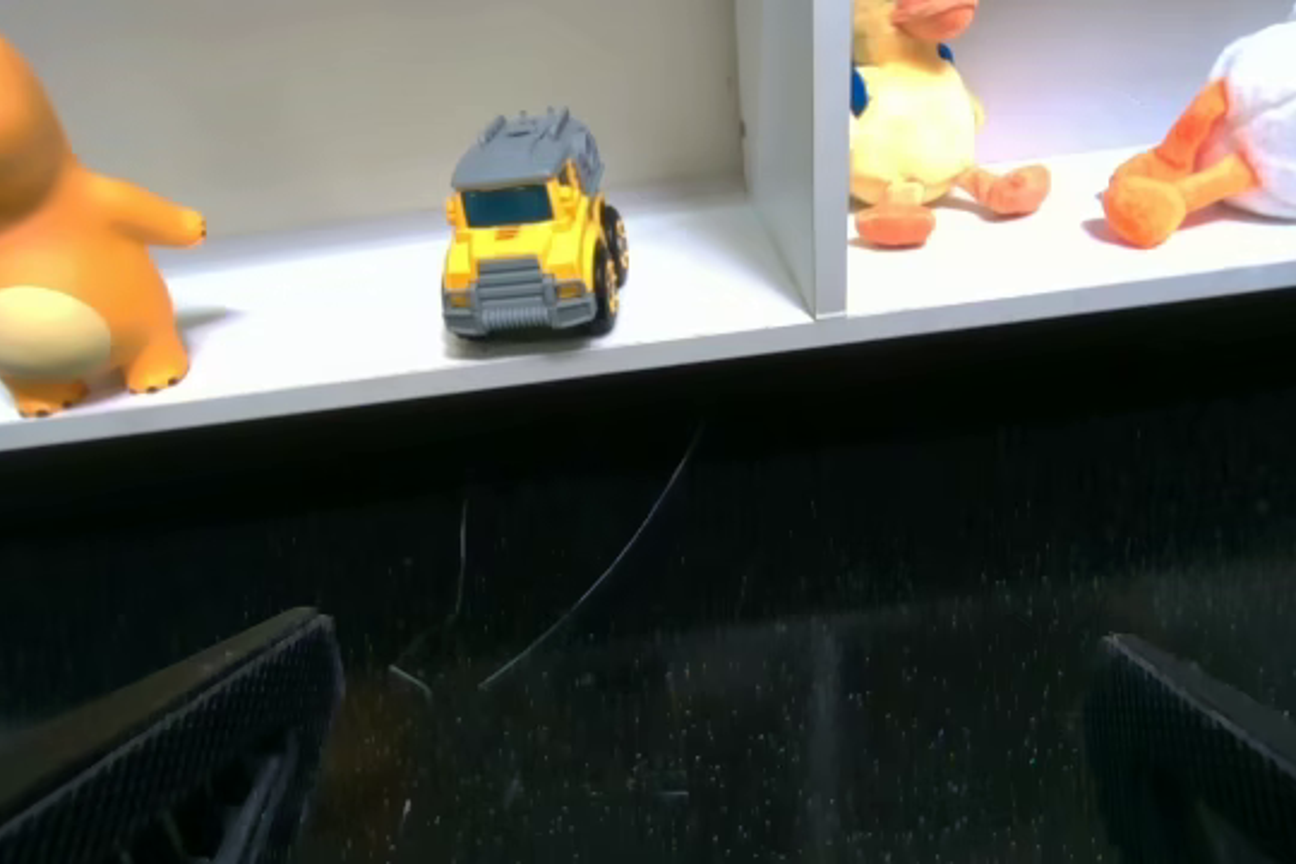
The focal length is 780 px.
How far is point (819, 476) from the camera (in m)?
0.364
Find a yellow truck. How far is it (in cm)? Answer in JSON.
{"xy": [534, 274], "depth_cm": 27.7}
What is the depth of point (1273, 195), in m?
0.311
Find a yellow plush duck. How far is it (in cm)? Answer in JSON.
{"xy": [918, 116], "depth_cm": 34.0}
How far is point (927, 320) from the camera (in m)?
0.295
